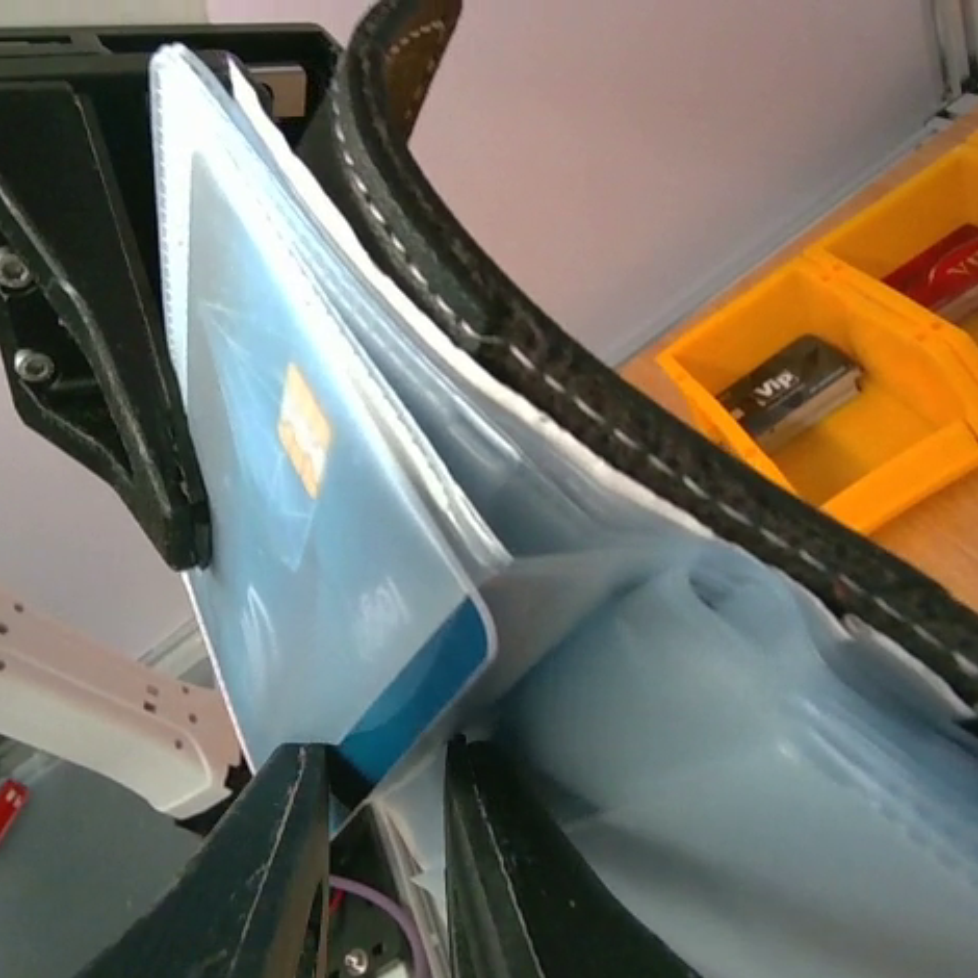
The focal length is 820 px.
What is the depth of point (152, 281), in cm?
12.6
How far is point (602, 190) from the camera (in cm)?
69.3
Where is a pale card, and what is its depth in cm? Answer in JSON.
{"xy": [325, 521], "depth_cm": 9.0}
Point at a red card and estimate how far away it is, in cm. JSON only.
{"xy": [958, 259], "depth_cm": 55.0}
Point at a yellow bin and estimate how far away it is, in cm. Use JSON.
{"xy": [887, 462], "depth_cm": 47.0}
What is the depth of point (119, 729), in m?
0.429
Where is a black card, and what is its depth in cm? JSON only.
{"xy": [787, 390], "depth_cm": 56.4}
